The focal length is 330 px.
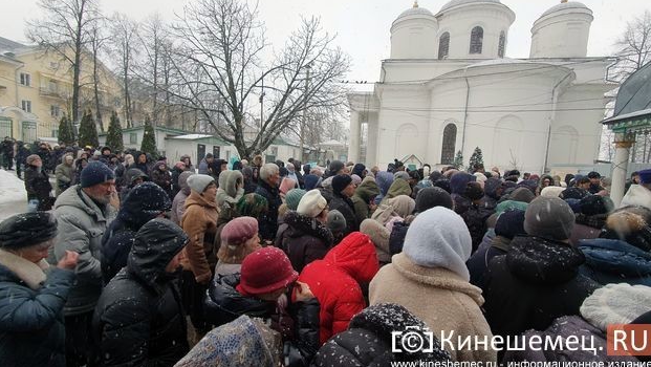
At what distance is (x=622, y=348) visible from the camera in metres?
1.28

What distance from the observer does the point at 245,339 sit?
1088 millimetres

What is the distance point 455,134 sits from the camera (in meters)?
24.6

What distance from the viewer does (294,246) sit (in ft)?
9.35

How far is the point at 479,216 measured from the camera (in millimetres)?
4100

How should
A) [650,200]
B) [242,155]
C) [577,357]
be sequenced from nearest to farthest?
[577,357] < [650,200] < [242,155]

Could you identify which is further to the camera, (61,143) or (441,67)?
(441,67)

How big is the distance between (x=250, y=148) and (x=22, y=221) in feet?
54.5

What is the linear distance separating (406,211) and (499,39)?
31.0m

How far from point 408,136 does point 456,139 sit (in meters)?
4.24

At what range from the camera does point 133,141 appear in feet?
88.8

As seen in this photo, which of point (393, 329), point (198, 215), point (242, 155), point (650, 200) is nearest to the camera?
point (393, 329)

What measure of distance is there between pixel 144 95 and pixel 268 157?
15495 mm

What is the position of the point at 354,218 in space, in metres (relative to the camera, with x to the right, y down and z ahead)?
(0.38, 0.46, 4.33)

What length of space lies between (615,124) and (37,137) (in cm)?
3376

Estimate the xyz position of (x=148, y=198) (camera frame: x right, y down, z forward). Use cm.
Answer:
(-136, 12, 249)

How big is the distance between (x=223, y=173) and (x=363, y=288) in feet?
9.41

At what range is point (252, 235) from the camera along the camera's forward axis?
2600mm

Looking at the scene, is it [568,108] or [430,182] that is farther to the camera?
[568,108]

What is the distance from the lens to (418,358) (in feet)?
3.39

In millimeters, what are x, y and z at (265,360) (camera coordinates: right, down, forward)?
(-201, 594, 1097)

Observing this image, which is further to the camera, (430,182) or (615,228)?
(430,182)

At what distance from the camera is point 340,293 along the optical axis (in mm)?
2006
